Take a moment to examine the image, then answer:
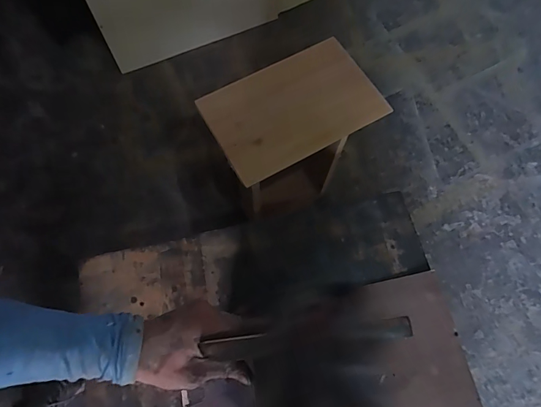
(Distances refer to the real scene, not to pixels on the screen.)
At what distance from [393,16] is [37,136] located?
4.766ft

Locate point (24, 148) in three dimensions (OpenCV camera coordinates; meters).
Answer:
(-0.841, -0.190, 1.256)

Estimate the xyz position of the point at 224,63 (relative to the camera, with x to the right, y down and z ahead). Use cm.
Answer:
(-17.8, -53.9, 141.6)

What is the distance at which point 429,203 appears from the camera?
1207mm

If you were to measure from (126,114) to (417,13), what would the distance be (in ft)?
4.11

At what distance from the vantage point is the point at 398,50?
57.14 inches

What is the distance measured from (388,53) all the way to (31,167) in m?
1.35

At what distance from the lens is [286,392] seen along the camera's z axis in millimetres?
317

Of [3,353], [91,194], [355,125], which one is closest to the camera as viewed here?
[3,353]

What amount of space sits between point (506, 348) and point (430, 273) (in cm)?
59.2

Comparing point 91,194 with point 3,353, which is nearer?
point 3,353

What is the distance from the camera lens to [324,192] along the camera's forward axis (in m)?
1.16

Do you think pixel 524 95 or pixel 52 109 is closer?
pixel 52 109

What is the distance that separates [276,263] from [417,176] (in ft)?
2.47

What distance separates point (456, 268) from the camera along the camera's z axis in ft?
3.71

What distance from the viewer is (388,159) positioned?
1.26 metres

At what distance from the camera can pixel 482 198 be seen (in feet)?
4.04

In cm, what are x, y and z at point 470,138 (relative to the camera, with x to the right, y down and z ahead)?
(71.7, -23.1, 131.3)

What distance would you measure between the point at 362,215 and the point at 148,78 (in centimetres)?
104.2

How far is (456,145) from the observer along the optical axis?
1.30 m

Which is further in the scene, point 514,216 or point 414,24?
point 414,24

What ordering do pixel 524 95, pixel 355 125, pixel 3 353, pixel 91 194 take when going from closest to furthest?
pixel 3 353, pixel 355 125, pixel 91 194, pixel 524 95

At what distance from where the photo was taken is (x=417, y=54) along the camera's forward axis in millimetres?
1447
